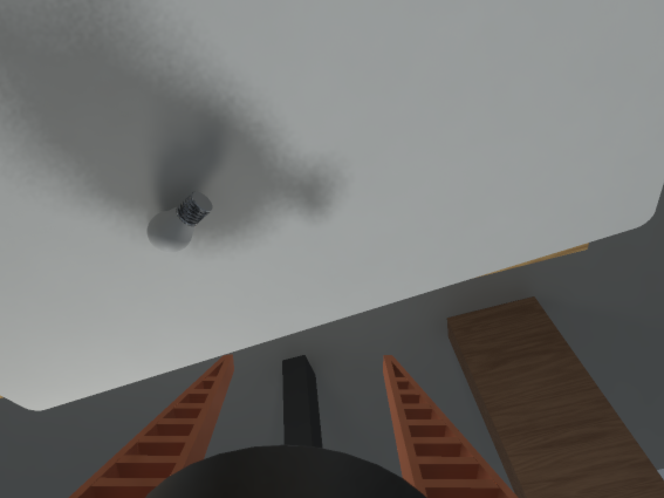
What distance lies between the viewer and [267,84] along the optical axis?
22.4 centimetres

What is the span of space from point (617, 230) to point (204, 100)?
0.349 m

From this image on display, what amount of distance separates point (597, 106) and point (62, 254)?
39.1 cm

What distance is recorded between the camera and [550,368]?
4.755 feet

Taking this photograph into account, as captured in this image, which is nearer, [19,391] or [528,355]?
[19,391]

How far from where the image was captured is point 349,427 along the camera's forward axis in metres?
2.316

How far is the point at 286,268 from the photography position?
0.318 meters

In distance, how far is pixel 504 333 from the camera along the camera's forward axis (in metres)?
1.602

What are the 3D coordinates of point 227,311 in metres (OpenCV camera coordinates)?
(-0.094, 0.056, 0.342)

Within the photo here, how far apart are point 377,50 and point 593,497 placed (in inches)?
57.80

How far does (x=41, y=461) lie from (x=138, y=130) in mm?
2767

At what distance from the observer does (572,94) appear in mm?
250

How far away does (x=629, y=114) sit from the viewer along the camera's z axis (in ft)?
0.868

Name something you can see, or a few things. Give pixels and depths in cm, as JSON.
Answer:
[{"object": "bulb", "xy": [178, 224], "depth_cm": 25.0}]

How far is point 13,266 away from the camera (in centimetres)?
28.4

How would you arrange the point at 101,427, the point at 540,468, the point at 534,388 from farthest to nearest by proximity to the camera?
the point at 101,427 > the point at 534,388 > the point at 540,468

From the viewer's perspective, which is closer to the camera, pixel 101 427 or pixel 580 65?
pixel 580 65

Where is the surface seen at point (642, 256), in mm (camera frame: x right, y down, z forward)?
(1302, 30, 1615)
